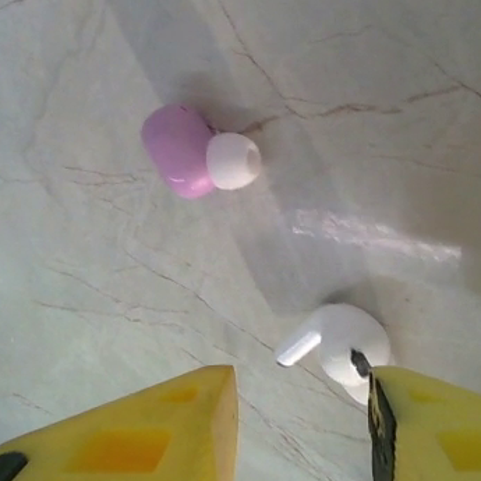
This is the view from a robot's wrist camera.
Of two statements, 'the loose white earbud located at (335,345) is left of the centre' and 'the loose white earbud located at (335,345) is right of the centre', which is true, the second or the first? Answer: the second
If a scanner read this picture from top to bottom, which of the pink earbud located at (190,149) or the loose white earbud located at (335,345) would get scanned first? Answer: the pink earbud
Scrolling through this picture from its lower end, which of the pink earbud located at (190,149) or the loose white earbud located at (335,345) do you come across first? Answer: the loose white earbud
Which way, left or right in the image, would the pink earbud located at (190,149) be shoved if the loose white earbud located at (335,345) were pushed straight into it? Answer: left
